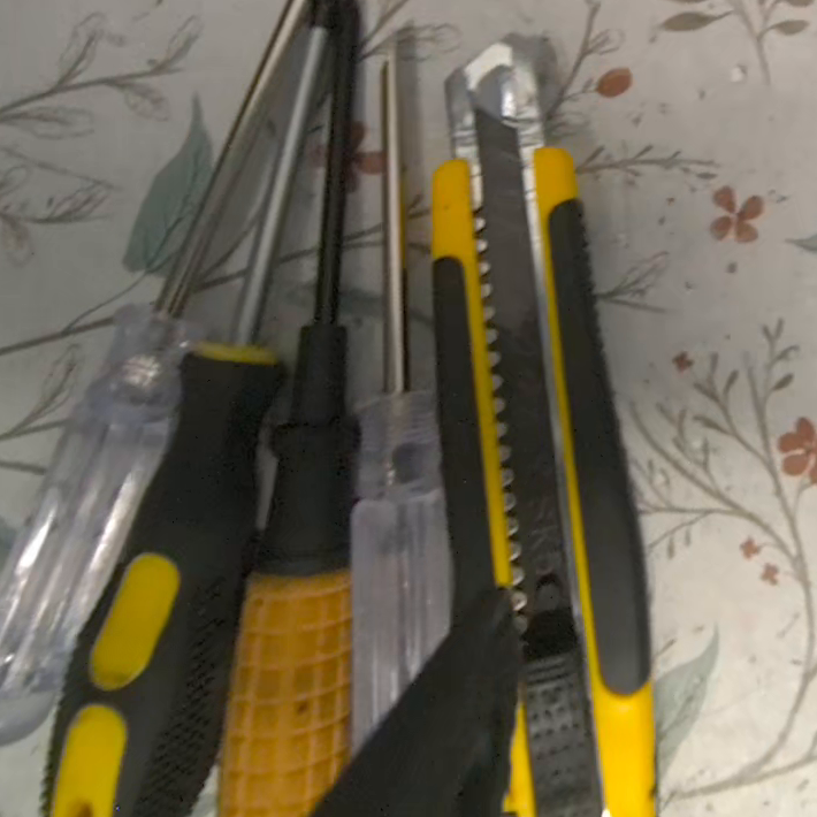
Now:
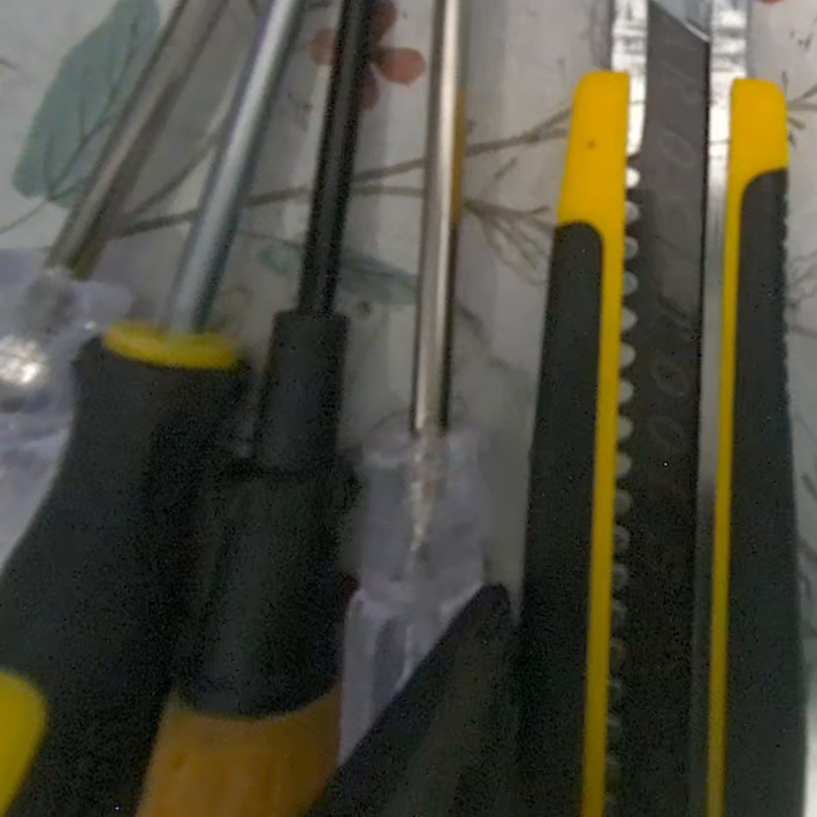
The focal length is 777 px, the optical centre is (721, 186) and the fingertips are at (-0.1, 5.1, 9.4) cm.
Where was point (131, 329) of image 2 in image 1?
[212, 344]
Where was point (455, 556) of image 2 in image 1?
[418, 472]
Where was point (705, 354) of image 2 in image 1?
[542, 329]
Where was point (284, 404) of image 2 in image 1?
[310, 383]
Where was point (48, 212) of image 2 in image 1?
[148, 280]
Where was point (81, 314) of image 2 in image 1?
[179, 338]
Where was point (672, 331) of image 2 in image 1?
[521, 316]
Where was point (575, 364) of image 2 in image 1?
[456, 343]
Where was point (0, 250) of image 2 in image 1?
[123, 305]
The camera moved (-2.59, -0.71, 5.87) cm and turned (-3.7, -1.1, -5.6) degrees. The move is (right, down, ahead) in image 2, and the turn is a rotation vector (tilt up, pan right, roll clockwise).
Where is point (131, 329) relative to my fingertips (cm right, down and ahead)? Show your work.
Same point in image 1: (212, 344)
Lens distortion: small
With the camera's turn undone = (212, 344) rotated by (3.7, 1.1, 5.6) degrees = (227, 242)
Shift in x = 227 - 131 = 96 px
Pixels from centre = 227 - 721 = -494 px
Depth = (focal length * move right - pixels from centre * move ahead) / shift = (777 * (-2.59) - (-494) * 5.87) / 96 = (-2012.43 - (-2899.78)) / 96 = 887.35 / 96 = 9.2 cm
Right of the camera = (x - centre x) * depth / focal length = (131 - 721) * 9.2 / 777 = -7.0 cm
Down from the camera = (y - centre y) * depth / focal length = (329 - 186) * 9.2 / 777 = 1.7 cm
Offset = (right, down, depth) - fingertips = (-7.0, 1.7, 9.2) - (-0.1, 5.1, 9.4) = (-6.9, -3.4, -0.2) cm
If I closed now, would that point be between the fingertips? no
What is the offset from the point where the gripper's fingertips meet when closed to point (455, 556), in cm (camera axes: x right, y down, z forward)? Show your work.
Same point in image 1: (418, 472)
Lens distortion: small
With the camera's turn undone = (418, 472) rotated by (3.7, 1.1, 5.6) degrees = (418, 385)
Shift in y = 385 - 556 = -171 px
Pixels from centre = 385 - 186 = 199 px
Depth = (focal length * move down - pixels from centre * move ahead) / shift = (777 * (-0.71) - 199 * 5.87) / (-171) = (-551.67 - 1168.13) / (-171) = -1719.8 / (-171) = 10.1 cm
Right of the camera ≈ -3.5 cm
Down from the camera ≈ 4.5 cm
Offset = (right, down, depth) - fingertips = (-3.5, 4.5, 10.1) - (-0.1, 5.1, 9.4) = (-3.4, -0.6, 0.7) cm
If I closed now, would that point be between the fingertips? maybe
